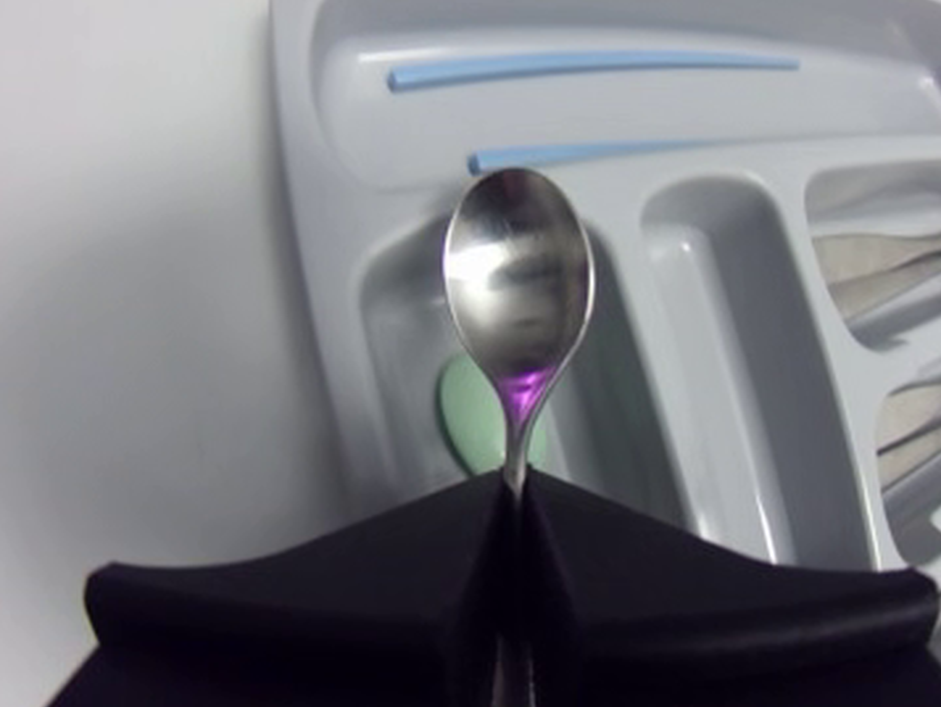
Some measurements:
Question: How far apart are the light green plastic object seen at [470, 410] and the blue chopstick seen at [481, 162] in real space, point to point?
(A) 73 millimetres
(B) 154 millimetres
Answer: (A)

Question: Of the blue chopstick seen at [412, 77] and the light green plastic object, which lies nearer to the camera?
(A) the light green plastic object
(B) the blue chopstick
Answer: (A)

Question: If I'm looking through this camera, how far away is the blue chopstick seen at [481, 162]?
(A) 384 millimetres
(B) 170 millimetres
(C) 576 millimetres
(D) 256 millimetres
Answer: (B)

